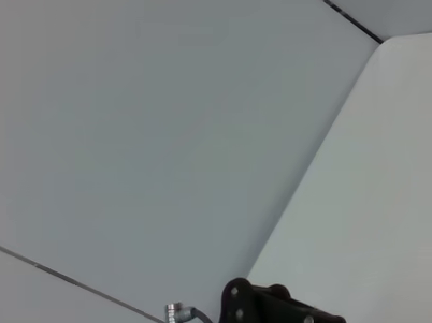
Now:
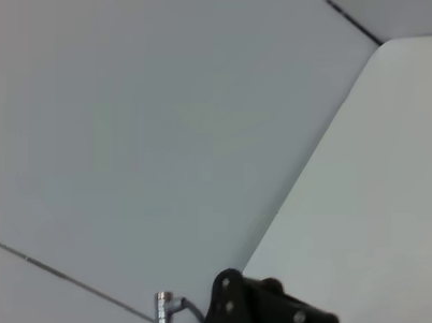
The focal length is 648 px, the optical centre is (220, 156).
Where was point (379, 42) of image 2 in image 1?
[380, 40]
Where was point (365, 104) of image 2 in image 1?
[367, 103]
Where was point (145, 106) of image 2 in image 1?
[148, 111]
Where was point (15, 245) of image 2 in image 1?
[24, 252]
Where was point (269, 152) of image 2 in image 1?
[272, 153]
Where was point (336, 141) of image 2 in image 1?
[339, 140]
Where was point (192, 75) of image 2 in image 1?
[194, 79]
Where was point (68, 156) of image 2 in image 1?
[73, 163]
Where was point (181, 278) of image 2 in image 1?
[188, 280]
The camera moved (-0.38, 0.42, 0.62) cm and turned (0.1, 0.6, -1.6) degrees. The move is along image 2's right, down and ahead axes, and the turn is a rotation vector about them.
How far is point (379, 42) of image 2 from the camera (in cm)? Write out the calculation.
Same point in image 1: (380, 40)
Lens distortion: small
Without the rotation = (380, 40) rotated by (-0.1, -0.6, 1.6) degrees = (376, 46)
Shift in y = 46 - 42 = 4 px, too small to triangulate
Estimated depth ≈ 76.1 cm
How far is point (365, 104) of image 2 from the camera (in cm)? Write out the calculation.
Same point in image 1: (367, 103)
Lens distortion: small
Without the rotation = (367, 103) rotated by (-0.1, -0.6, 1.6) degrees = (361, 108)
Shift in x = 361 - 365 = -4 px, too small to triangulate
Estimated depth ≈ 70.8 cm
